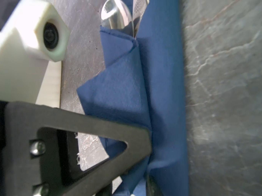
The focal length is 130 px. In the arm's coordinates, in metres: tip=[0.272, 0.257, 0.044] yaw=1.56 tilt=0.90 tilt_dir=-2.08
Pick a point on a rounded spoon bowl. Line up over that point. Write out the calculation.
Rounded spoon bowl: at (115, 17)
Where the gripper would land: (127, 183)
Gap right in the image ≈ -0.033 m
Gap up in the image ≈ 0.128 m
Image right, in the arm's axes = (cos(yaw), sin(yaw)) = (cos(1.56), sin(1.56)) = (0.011, 1.000)
Image up, in the arm's axes = (-sin(yaw), cos(yaw)) = (-1.000, 0.011)
Move = gap right · image right + gap up · image up = -0.033 · (0.011, 1.000) + 0.128 · (-1.000, 0.011) = (-0.128, -0.032) m
Target = tip + move = (0.272, 0.257) + (-0.128, -0.032) = (0.144, 0.225) m
Length of the move = √((-0.128)² + (-0.032)²) = 0.132 m
Lined up before the move (within 0.02 m)? 0.132 ≥ 0.02, so no
